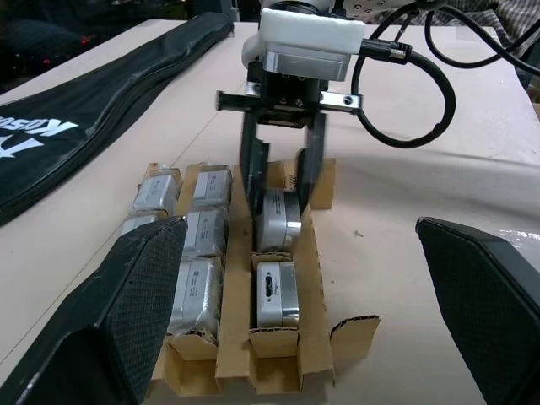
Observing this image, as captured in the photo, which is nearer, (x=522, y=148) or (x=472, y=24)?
(x=472, y=24)

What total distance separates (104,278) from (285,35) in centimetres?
12.1

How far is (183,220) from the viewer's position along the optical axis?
0.333 ft

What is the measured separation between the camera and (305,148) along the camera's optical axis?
217 mm

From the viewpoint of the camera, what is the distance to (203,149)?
37.9cm

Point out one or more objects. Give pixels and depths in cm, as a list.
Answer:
- cardboard divider tray (316,333): 16.7 cm

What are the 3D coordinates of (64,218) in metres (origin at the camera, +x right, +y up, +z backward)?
(-0.193, -0.011, -0.310)

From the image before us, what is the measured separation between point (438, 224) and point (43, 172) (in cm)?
37.7

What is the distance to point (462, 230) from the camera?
8.1cm

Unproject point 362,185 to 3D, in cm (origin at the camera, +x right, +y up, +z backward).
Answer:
(8.6, 1.9, -31.0)

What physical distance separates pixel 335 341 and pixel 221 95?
0.521ft

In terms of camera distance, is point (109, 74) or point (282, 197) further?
point (109, 74)

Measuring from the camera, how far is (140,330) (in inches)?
2.70

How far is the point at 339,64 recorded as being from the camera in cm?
14.9

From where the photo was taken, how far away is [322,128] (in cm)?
21.4

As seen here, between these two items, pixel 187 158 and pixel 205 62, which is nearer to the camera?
pixel 187 158

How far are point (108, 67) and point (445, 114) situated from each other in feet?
1.717

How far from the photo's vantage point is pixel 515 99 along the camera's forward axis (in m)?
0.415
